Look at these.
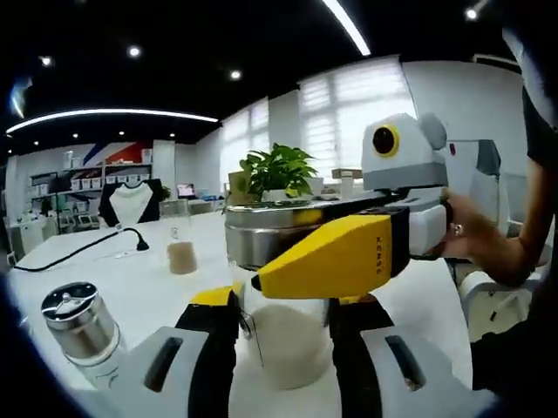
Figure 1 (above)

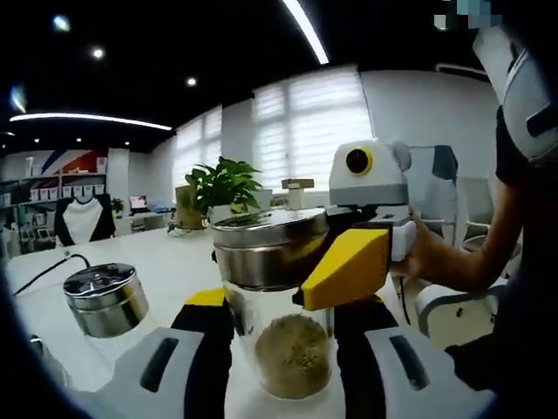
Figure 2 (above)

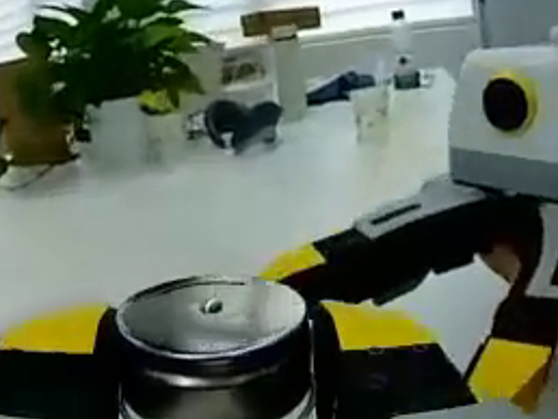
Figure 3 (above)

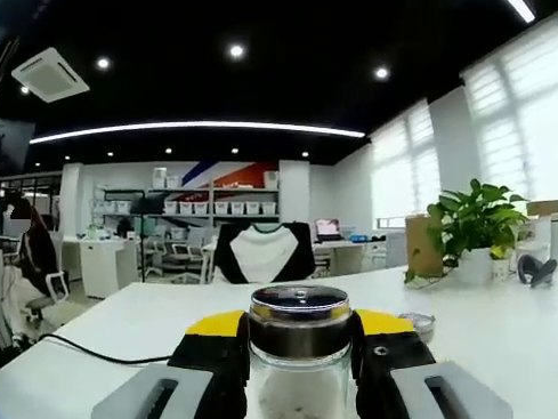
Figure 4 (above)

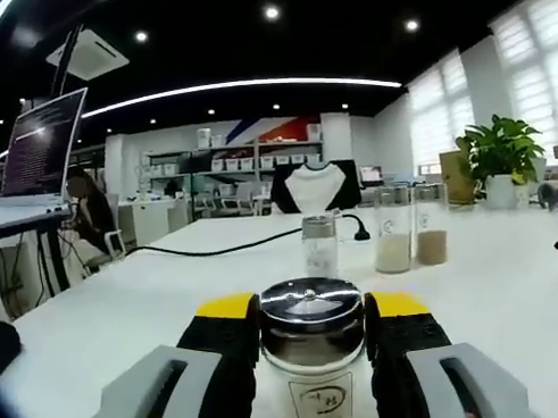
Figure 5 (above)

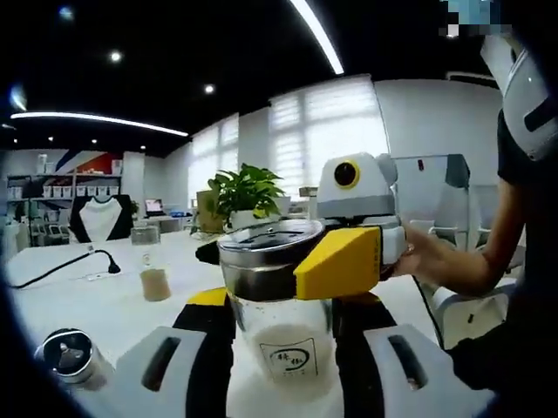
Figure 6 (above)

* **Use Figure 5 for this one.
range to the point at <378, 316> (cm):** 7.7
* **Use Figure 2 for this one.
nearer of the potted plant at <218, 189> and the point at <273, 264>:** point at <273, 264>
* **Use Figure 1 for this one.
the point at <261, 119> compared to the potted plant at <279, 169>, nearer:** potted plant at <279, 169>
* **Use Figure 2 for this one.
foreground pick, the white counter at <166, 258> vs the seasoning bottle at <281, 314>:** seasoning bottle
